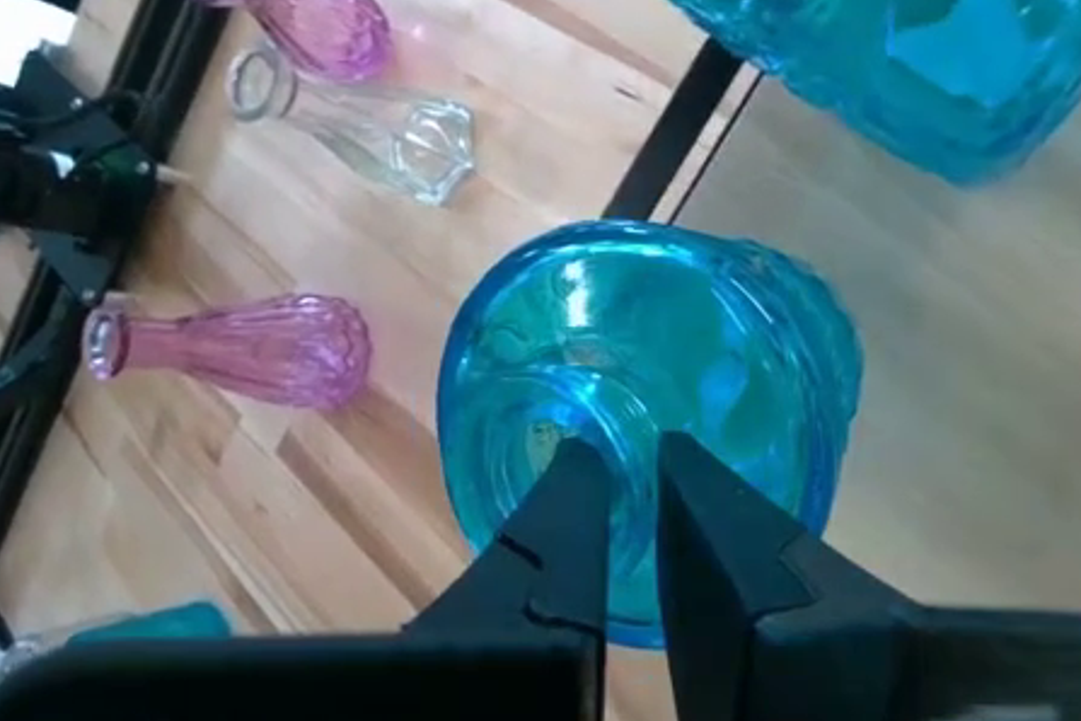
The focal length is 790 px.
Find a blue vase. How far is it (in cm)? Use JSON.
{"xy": [743, 364], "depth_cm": 11.8}
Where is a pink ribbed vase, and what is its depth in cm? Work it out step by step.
Location: (276, 349)
Endpoints: (85, 352), (371, 352)
Apparent size = 371 − 85 = 286 px
Actual size ≈ 15.0 cm
Distance from the camera = focal length × actual size / apparent size = 790 × 15.0 / 286 = 41.4 cm
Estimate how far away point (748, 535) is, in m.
0.075
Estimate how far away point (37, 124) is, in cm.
54.0
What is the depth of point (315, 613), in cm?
48.0
